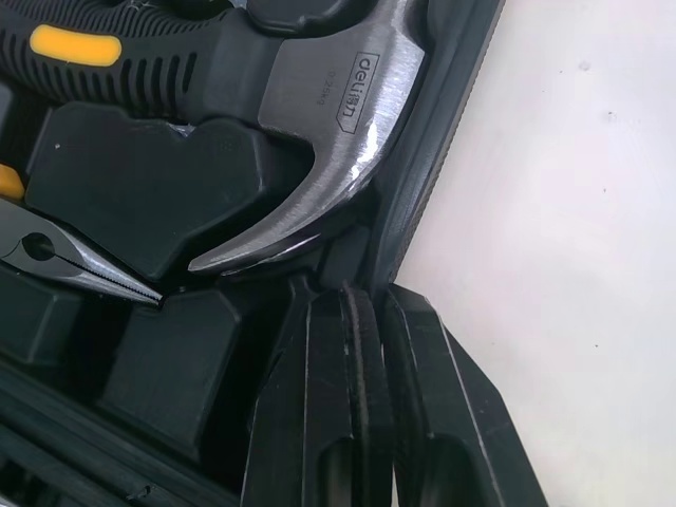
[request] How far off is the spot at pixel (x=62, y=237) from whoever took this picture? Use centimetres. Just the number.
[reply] 11.5
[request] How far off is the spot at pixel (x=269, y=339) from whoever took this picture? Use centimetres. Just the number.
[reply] 10.5
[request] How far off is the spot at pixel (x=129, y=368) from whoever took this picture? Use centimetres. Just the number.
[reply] 10.4
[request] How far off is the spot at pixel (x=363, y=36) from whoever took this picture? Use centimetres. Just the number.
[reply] 9.4
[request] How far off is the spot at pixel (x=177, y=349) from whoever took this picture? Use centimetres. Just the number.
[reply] 10.0
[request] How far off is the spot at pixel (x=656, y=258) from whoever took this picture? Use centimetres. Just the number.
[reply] 10.5
